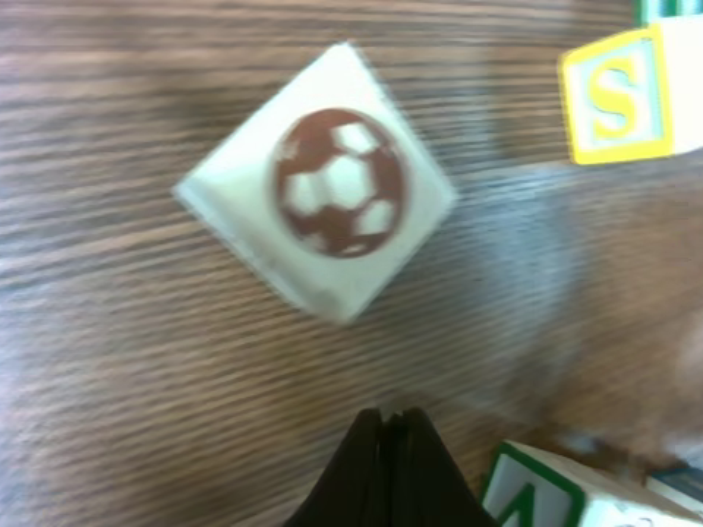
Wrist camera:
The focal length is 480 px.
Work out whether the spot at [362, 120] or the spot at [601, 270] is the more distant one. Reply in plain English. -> The more distant is the spot at [601, 270].
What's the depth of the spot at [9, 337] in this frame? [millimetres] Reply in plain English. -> It's roughly 82 millimeters from the lens.
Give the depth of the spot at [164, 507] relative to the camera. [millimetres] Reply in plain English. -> It's roughly 93 millimeters from the lens.
